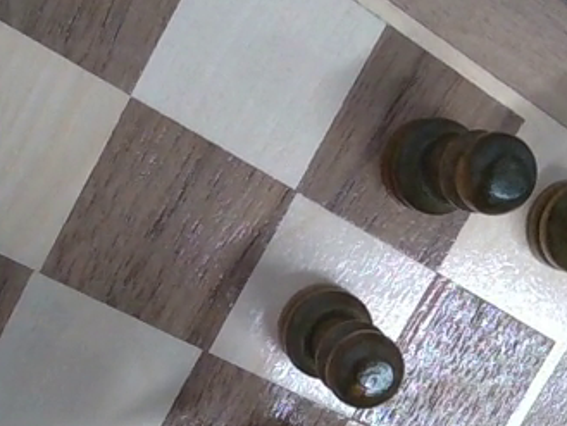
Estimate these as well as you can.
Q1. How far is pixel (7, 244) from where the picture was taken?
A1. Pixel (7, 244) sits about 10.2 cm away.

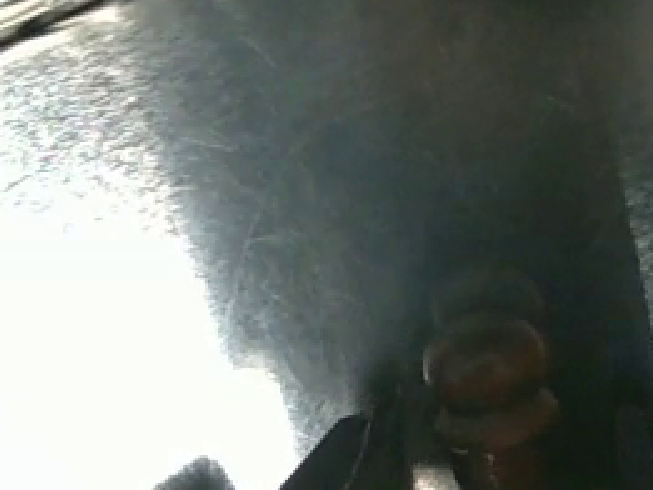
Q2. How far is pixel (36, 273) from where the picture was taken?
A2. Pixel (36, 273) sits about 10.3 cm away.

